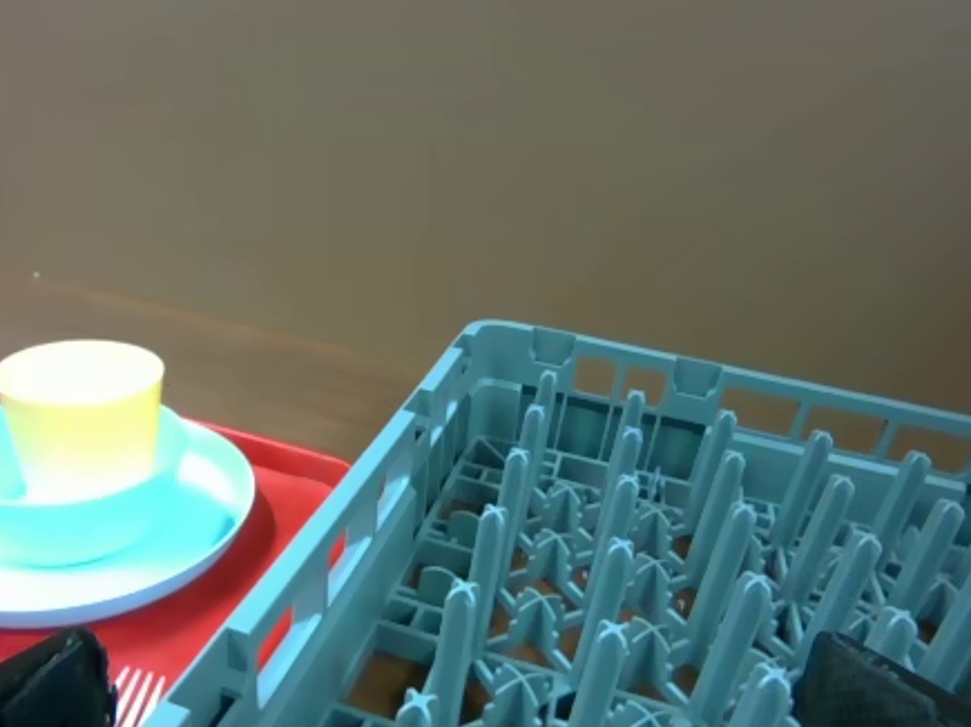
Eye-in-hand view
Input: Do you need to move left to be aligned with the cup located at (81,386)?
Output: yes
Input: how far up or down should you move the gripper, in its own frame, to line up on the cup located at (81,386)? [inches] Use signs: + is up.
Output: -2.9
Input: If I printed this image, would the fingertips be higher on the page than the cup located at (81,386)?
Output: no
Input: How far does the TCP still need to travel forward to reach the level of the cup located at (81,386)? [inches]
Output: 10.3
